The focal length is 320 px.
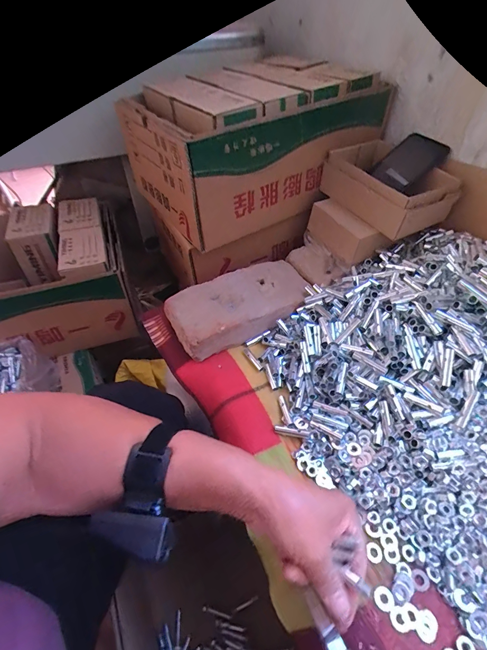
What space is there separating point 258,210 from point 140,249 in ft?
1.67

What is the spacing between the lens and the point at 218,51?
0.64m

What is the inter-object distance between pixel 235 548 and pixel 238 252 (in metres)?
0.61

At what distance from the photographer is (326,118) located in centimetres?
51.2

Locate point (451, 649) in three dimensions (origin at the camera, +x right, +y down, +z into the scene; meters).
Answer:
(0.179, 0.279, 0.276)

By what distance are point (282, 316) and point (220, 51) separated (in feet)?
1.83

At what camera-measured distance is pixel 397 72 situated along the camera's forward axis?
53.3 cm

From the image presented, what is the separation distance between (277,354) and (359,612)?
11.95 inches

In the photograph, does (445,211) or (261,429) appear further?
(445,211)

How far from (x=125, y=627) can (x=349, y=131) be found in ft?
3.31

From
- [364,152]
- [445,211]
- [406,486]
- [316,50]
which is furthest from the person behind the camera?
[316,50]

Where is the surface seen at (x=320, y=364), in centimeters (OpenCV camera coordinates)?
(10.6, 5.4, 44.4)

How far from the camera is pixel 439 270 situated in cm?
43.5

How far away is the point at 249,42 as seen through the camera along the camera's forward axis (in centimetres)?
64.2

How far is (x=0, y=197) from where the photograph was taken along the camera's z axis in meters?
1.09

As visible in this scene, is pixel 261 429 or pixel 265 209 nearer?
pixel 261 429

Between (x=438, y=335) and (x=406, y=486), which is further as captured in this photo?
(x=438, y=335)

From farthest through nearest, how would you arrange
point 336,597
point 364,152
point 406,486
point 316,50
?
point 316,50 → point 364,152 → point 406,486 → point 336,597

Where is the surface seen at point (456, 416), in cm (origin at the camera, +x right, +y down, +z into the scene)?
(23.4, 10.0, 35.2)

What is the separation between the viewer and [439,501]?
333mm

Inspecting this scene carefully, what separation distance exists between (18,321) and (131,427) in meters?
0.41

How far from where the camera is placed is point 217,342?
1.563 ft

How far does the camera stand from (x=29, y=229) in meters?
0.64
